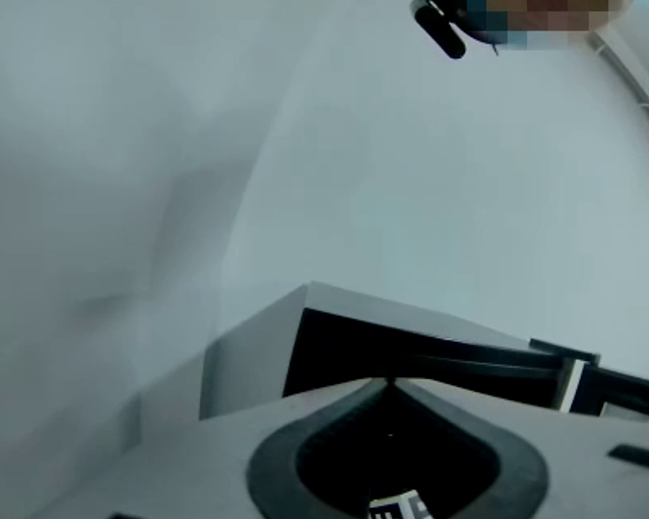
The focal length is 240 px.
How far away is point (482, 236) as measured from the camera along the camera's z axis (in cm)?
53.6

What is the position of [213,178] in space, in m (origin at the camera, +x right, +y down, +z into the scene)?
(-0.234, -0.165, 0.496)

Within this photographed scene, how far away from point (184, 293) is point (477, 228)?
2.277ft

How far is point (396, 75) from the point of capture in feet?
1.65

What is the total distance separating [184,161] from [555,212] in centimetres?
99.4

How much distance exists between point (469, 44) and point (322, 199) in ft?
2.13

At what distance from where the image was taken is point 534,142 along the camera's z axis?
0.52 m

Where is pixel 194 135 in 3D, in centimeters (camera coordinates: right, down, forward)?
(-28.3, -25.3, 47.8)

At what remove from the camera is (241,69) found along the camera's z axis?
47.5cm

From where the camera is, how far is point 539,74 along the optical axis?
0.50 meters

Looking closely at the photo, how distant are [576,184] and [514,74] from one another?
43.0 cm

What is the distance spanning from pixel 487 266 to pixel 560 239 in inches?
12.33

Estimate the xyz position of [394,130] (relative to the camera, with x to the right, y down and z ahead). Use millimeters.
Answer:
(153, -303, 515)

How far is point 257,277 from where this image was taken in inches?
20.71

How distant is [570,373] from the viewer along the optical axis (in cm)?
20.0

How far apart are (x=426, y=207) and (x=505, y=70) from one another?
54.7cm

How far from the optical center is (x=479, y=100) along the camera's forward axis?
0.51 m

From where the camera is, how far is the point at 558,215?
0.53 meters
